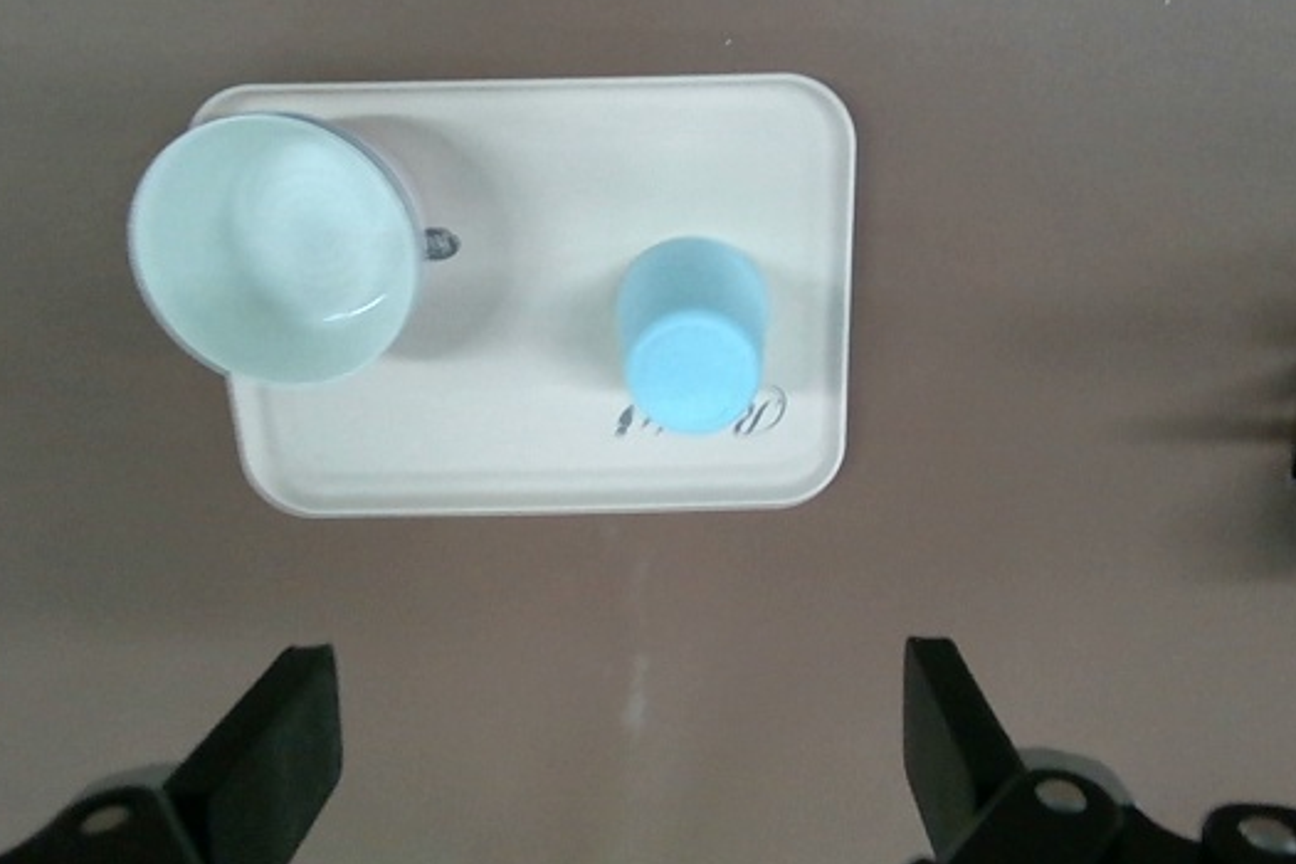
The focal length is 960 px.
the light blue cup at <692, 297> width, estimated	0.06 m
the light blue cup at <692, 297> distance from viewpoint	0.40 m
